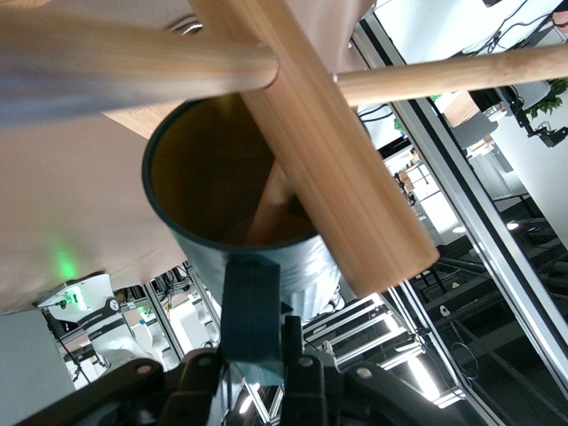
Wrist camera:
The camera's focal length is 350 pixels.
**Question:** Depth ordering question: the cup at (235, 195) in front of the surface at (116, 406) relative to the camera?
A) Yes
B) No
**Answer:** B

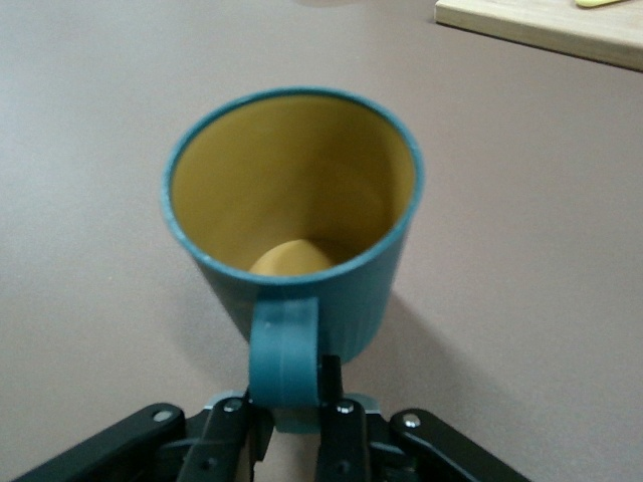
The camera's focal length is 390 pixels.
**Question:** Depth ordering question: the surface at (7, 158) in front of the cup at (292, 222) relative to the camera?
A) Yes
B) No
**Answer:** B

